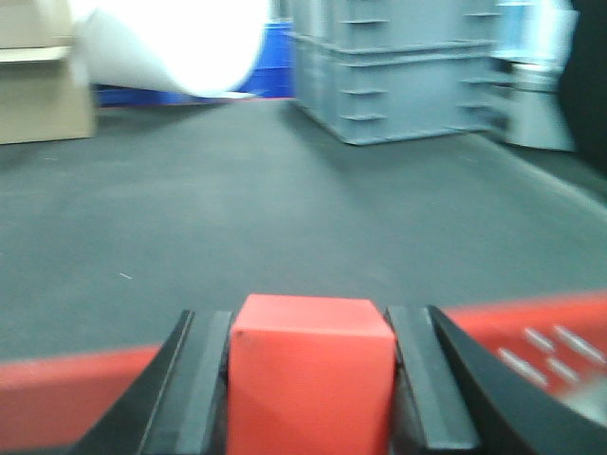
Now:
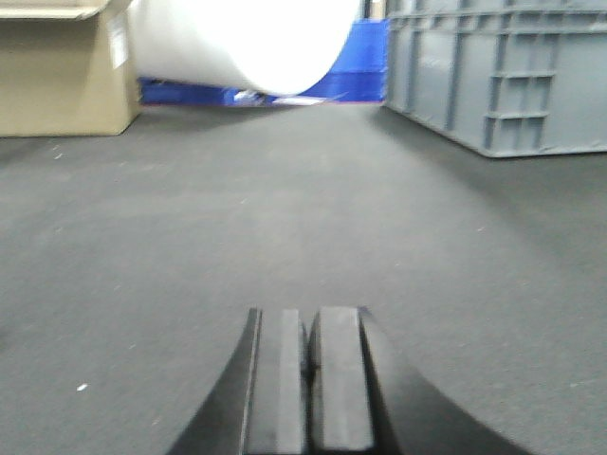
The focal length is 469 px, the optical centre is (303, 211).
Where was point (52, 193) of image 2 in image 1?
[207, 222]
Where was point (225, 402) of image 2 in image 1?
on the gripper
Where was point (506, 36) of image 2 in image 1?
out of view
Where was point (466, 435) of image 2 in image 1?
on the gripper
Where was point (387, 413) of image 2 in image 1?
on the gripper
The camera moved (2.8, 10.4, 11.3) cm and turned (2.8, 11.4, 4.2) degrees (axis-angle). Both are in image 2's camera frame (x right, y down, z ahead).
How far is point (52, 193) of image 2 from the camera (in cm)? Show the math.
Match in image 1: (207, 222)
Lens distortion: small
With the camera's turn undone = (207, 222) rotated by (-2.8, -11.4, -4.2) degrees = (106, 258)
Parallax in y = 258 - 193 = 65 px
Pixels from centre = 258 - 211 = 47 px
Depth = (focal length * move down - pixels from centre * move ahead) / parallax = (469 * 10.4 - 47 * 11.3) / 65 = (4877.6 - 531.1) / 65 = 4346.5 / 65 = 66.9 cm
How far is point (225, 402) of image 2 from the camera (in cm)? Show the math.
Match in image 1: it moves with the camera, so can't triangulate
Estimated depth ~ 7.6 cm
